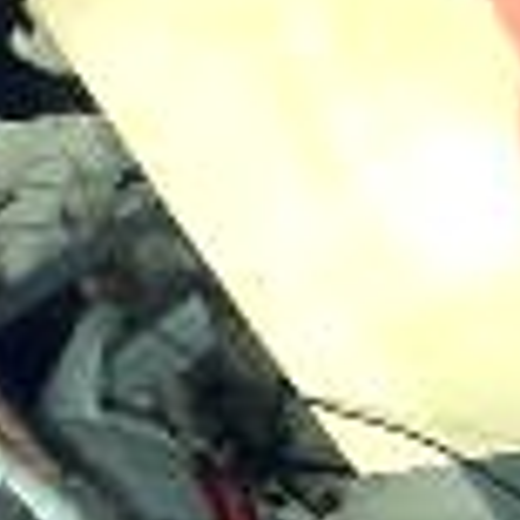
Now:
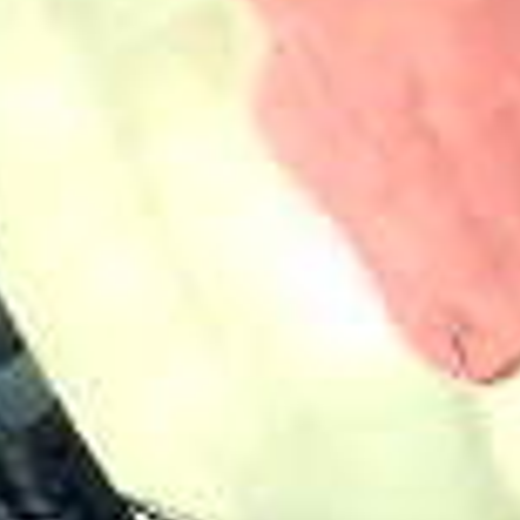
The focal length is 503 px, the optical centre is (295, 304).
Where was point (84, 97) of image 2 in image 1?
[260, 95]
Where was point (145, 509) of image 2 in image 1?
[328, 406]
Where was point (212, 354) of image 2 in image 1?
[378, 275]
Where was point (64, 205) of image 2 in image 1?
[252, 177]
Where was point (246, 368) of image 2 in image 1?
[404, 283]
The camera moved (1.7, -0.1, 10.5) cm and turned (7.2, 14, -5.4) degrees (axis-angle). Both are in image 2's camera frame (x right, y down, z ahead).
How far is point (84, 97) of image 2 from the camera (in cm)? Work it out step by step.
Match in image 1: (260, 95)
Lens distortion: too large to triangulate
Depth by eye ≈ 26.5 cm
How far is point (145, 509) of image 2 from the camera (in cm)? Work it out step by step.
Match in image 1: (328, 406)
Lens distortion: too large to triangulate
Depth by eye ≈ 38.1 cm
